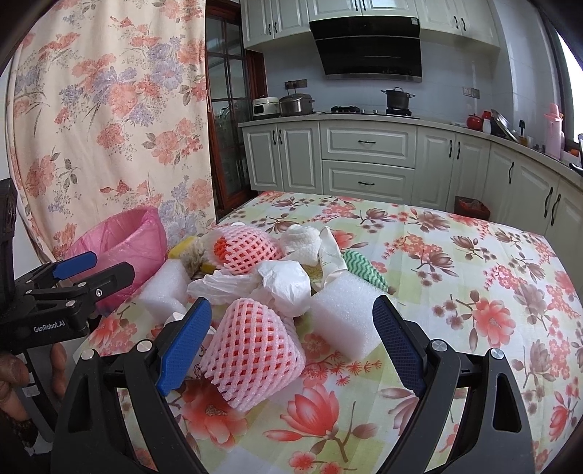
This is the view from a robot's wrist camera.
Depth to the spot at pixel (x=245, y=89), please. Use cm. Digits only.
Answer:
201.5
Depth to the floral-clothed table at (x=456, y=255), please. Use cm. Digits only.
Answer:
30.3
Depth to the spot at pixel (x=170, y=154), please. Use cm. Digits only.
Answer:
61.2
Depth to the spot at pixel (x=258, y=338), please. Use cm. Digits only.
Answer:
16.3
Depth to the spot at pixel (x=246, y=366), please. Use cm. Digits only.
Answer:
15.0
Depth to the spot at pixel (x=243, y=277), please. Use cm. Digits only.
Answer:
23.2
